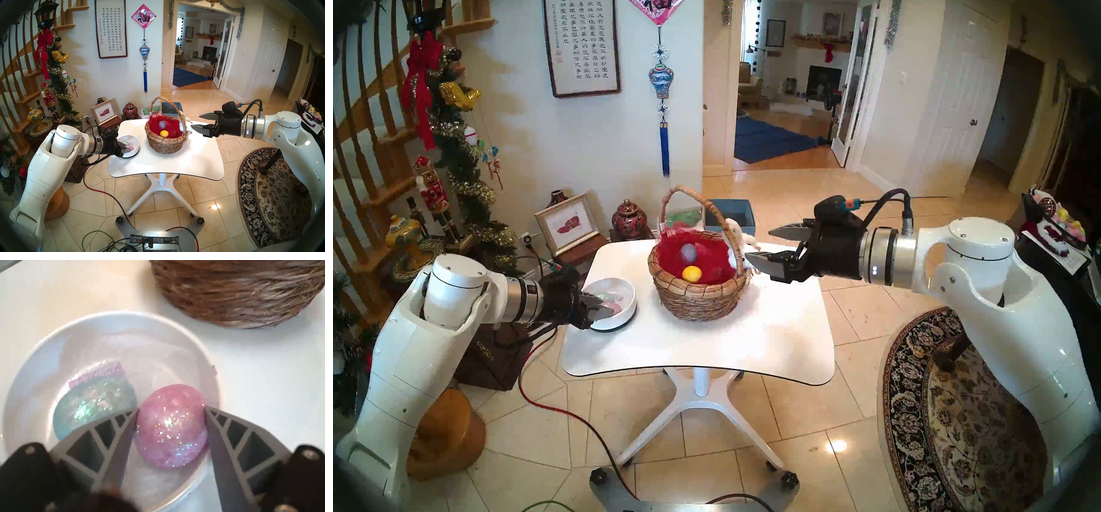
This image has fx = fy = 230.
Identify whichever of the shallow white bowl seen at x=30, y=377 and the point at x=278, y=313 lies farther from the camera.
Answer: point at x=278, y=313
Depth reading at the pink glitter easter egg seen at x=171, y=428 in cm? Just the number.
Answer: 11.2
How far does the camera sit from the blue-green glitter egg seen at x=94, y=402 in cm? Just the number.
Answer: 12.8
